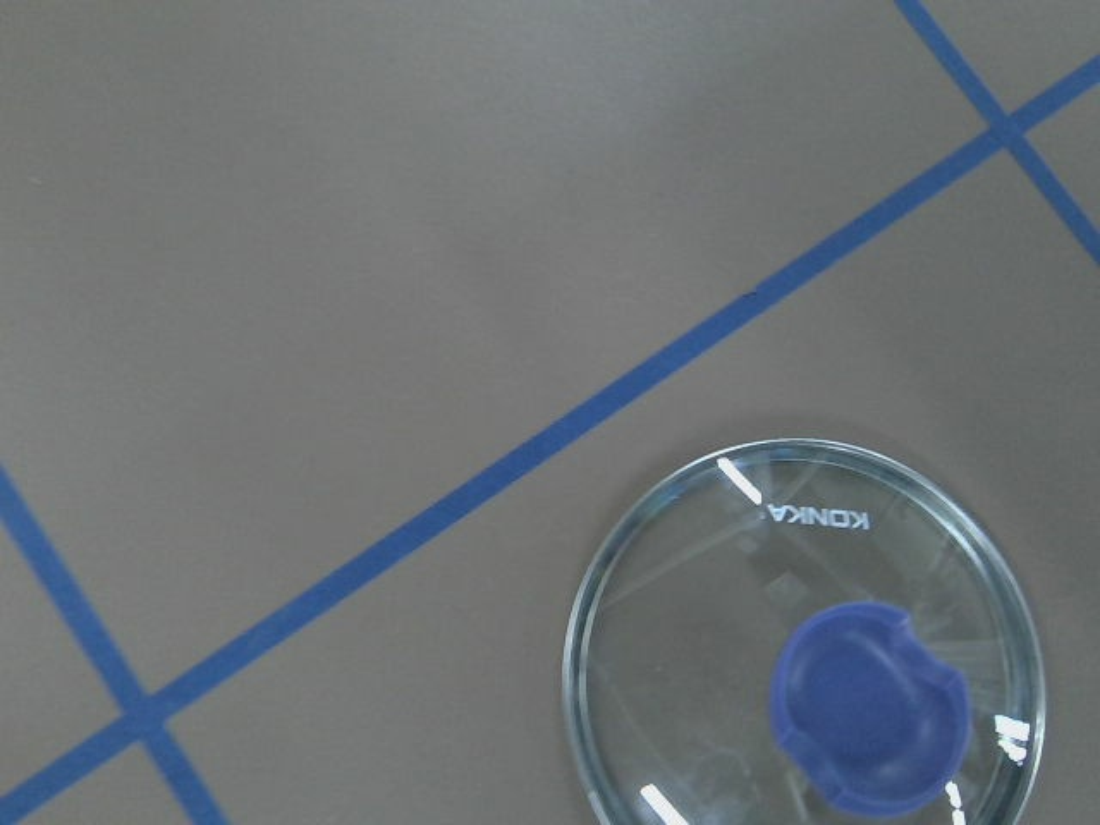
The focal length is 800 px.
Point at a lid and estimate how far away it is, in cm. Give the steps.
Location: (746, 679)
Endpoints: (569, 632), (1033, 632)
Apparent size = 1033 - 569 = 464 px
Real size: about 18.0 cm
Depth = focal length * real size / apparent size = 800 * 18.0 / 464 = 31.0 cm
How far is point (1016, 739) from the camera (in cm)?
30.1
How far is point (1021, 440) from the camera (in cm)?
31.8
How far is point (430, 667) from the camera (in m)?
0.292
